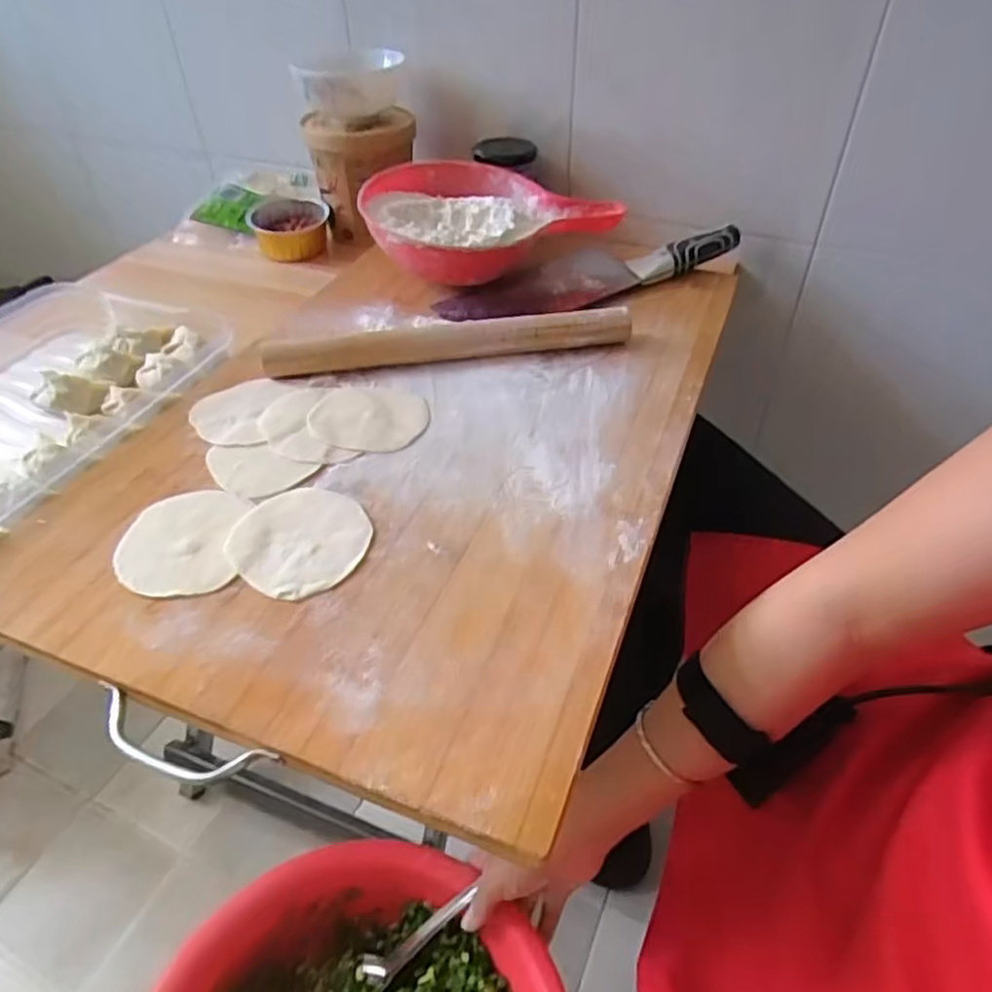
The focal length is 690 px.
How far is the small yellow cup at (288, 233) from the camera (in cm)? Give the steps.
Edge pixels: (247, 223), (329, 223)
Physical span: about 8.4 cm
Apparent span = 329 - 247 = 82 px
Distance = focal length * physical span / apparent span = 690 * 8.4 / 82 = 70.7 cm
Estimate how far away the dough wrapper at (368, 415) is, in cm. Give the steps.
Edge pixels: (307, 416), (429, 422)
Physical span: about 8.6 cm
Apparent span = sqrt((429 - 307)^2 + (422 - 416)^2) = 122 px
Distance = focal length * physical span / apparent span = 690 * 8.6 / 122 = 48.6 cm
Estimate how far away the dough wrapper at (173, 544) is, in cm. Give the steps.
Edge pixels: (112, 567), (234, 567)
Physical span: about 7.1 cm
Apparent span = 234 - 112 = 122 px
Distance = focal length * physical span / apparent span = 690 * 7.1 / 122 = 40.2 cm
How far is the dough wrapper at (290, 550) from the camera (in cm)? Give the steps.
Edge pixels: (224, 544), (371, 544)
Physical span: about 8.6 cm
Apparent span = 371 - 224 = 147 px
Distance = focal length * physical span / apparent span = 690 * 8.6 / 147 = 40.4 cm
